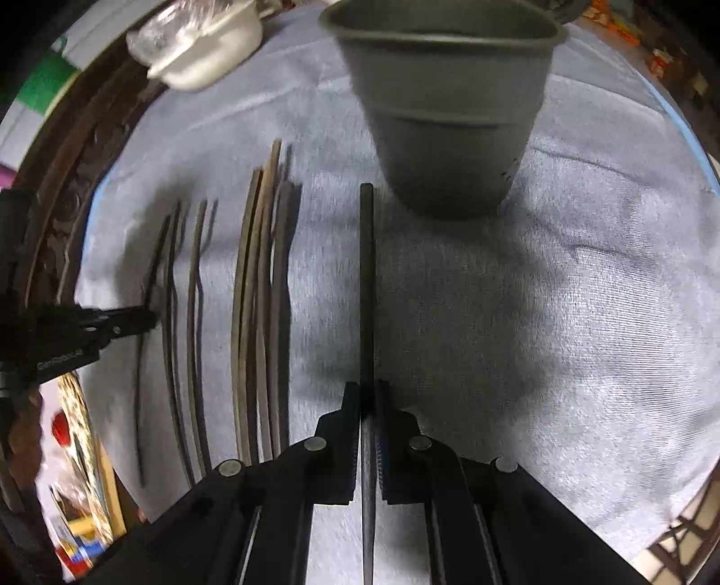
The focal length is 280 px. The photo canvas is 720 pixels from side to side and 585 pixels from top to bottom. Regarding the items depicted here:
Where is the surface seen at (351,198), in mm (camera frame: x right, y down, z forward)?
(-7, -66, 143)

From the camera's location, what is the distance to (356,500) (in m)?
0.121

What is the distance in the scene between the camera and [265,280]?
14.3 cm

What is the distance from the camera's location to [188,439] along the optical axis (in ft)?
0.492

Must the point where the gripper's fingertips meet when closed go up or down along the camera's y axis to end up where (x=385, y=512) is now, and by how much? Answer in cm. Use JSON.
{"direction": "down", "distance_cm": 6.4}

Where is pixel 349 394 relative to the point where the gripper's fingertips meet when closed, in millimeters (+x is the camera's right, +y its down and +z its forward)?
(-7, -5, -19)

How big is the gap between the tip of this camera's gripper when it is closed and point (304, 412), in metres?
0.034

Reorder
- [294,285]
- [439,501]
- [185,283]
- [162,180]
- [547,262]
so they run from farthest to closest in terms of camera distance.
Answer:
[162,180], [185,283], [294,285], [547,262], [439,501]

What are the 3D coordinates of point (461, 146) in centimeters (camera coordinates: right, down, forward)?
(3.3, -5.8, 7.6)

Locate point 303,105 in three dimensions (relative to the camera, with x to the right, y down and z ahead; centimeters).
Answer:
(-4.9, -16.8, 16.7)

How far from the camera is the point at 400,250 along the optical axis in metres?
0.132

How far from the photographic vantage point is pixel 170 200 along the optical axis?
0.189m

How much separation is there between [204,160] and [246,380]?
0.196 m

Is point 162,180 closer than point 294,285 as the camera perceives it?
No

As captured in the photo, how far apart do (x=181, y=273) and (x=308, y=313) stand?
11.4 cm

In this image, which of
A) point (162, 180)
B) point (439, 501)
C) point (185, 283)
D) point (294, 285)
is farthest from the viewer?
point (162, 180)

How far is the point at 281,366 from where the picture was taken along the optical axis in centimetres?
13.9

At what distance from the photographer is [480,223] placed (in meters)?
0.124

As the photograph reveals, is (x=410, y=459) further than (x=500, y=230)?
No

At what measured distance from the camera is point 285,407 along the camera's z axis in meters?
0.136

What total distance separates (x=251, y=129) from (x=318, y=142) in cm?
7.7

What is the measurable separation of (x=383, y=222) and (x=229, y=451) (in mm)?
160

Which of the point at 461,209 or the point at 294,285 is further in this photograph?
the point at 294,285

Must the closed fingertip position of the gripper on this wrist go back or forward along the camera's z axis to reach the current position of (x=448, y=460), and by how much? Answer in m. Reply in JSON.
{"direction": "back", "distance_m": 0.062}

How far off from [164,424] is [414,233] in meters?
0.216

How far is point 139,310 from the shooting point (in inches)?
6.13

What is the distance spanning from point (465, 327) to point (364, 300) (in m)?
0.049
